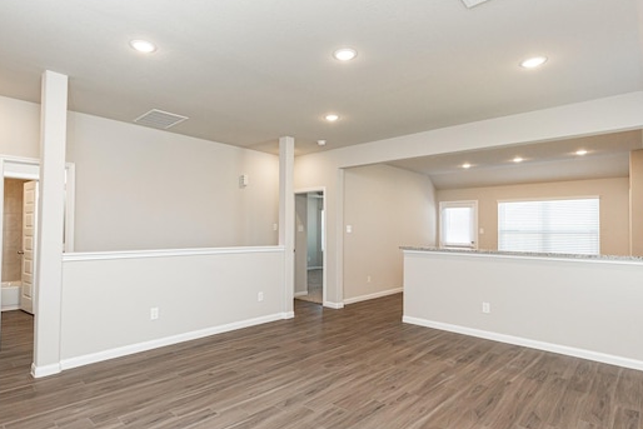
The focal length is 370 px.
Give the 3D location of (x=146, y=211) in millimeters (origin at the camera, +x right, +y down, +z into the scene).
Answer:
(-2344, -29, 4810)

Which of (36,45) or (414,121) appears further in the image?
(414,121)

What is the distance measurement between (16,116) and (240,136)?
264cm

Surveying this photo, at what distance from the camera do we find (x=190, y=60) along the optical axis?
3.00m

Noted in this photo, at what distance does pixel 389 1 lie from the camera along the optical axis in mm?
2281

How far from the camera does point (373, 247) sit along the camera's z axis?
7018mm

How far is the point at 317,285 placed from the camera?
8.59 meters

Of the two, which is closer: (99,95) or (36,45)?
(36,45)

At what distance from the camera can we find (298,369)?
3366 mm

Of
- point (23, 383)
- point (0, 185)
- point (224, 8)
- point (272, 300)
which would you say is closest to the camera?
point (224, 8)

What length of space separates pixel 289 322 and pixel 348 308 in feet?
4.29

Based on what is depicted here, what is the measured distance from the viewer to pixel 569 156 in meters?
6.59

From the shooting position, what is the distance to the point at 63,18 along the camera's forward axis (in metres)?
2.35

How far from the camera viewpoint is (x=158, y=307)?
3948mm

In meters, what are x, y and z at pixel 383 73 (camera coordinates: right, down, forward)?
(0.52, -1.21, 3.29)

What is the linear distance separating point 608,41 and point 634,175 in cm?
380

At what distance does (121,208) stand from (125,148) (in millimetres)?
775

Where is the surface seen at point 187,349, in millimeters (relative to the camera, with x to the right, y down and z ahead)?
(-1455, 1460, 3847)

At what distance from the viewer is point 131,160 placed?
15.4 feet

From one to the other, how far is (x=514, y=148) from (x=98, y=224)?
5.90m

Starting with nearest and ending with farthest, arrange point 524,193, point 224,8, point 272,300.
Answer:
point 224,8 < point 272,300 < point 524,193

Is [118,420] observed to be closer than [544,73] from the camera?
Yes

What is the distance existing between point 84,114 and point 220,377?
3436 millimetres
